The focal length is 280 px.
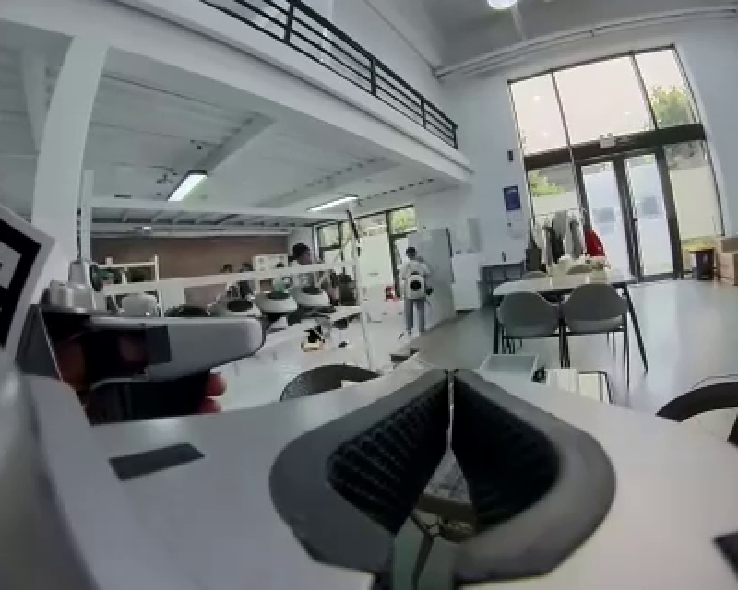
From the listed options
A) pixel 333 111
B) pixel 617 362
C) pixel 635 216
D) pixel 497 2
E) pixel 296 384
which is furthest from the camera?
pixel 635 216

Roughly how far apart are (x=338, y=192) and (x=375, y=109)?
258.5 centimetres

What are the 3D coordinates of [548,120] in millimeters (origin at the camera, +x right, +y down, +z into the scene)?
(3300, -3279, 3841)

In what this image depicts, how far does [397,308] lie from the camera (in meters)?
6.301

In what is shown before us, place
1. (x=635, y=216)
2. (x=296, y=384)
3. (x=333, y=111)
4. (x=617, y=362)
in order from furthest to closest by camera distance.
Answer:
(x=635, y=216)
(x=333, y=111)
(x=617, y=362)
(x=296, y=384)

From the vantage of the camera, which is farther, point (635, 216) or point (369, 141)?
point (635, 216)

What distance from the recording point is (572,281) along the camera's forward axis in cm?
193.6

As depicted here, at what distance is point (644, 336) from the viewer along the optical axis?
1.978 meters

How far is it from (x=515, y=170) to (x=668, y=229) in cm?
311.3

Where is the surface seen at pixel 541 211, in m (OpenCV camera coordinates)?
(3.163, -1.496, 4.320)

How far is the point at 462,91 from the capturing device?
15.396 feet

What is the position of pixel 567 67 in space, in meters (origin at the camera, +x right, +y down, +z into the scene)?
(3.649, -4.398, 3.311)

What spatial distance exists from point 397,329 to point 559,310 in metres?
3.538

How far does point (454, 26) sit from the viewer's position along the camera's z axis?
399.8cm

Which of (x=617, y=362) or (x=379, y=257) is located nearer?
(x=617, y=362)

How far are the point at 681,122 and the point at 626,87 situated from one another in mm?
1267

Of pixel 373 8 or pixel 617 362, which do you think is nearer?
pixel 617 362

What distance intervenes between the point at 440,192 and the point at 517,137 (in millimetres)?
1974

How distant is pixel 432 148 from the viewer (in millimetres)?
3623

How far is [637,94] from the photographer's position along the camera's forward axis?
8.589ft

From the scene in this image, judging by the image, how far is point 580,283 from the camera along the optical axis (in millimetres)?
1799

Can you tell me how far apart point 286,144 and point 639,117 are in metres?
5.908

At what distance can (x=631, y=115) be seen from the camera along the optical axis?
280.7cm
